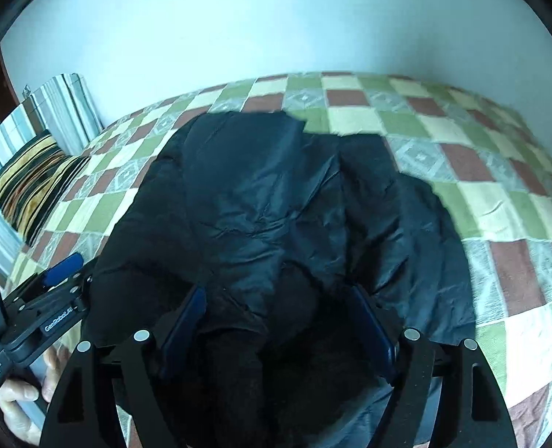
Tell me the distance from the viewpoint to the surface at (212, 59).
It's roughly 60.3 centimeters from the lens.
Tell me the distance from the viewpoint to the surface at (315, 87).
It's roughly 49.7 centimeters from the lens.
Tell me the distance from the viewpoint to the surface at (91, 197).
It's roughly 42.3 centimeters from the lens.
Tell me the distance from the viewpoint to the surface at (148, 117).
It's roughly 63.9 centimeters from the lens.
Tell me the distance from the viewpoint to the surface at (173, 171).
It's roughly 16.7 centimeters from the lens.
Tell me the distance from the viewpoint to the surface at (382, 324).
It's roughly 7.2 centimeters from the lens.
